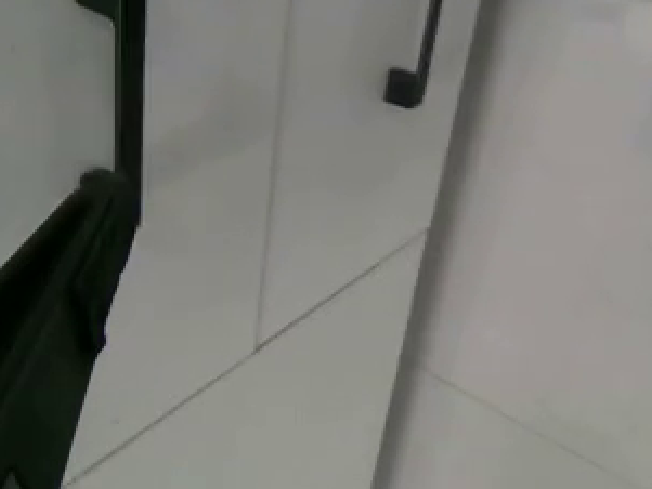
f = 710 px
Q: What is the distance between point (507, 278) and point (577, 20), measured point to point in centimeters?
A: 23.8 cm
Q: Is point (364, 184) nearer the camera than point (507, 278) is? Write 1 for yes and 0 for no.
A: 1
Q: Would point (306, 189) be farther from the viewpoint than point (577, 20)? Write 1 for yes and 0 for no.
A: 0
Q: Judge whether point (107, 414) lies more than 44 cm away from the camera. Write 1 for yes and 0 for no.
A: 0
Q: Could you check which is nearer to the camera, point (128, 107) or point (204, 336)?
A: Point (128, 107)
